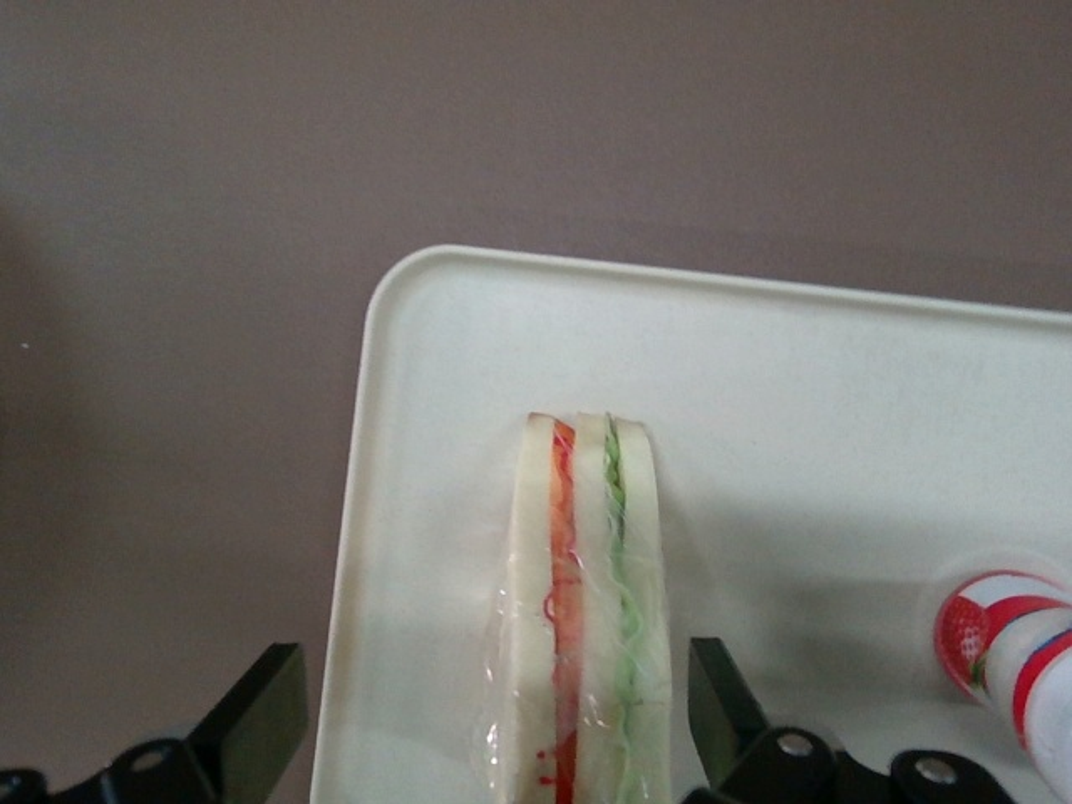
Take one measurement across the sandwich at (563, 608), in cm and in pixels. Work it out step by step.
Real span ≈ 5.1 cm
Edge pixels: (498, 608), (667, 608)
Span in pixels = 667 - 498 = 169 px
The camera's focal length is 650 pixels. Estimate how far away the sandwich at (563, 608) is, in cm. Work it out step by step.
Distance from the camera = focal length · real span / span in pixels = 650 · 5.1 / 169 = 19.6 cm
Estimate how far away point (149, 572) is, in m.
0.294
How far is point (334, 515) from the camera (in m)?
0.279
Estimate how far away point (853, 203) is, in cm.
24.2
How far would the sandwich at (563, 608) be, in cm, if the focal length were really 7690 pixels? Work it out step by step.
Distance from the camera = focal length · real span / span in pixels = 7690 · 5.1 / 169 = 232.1 cm
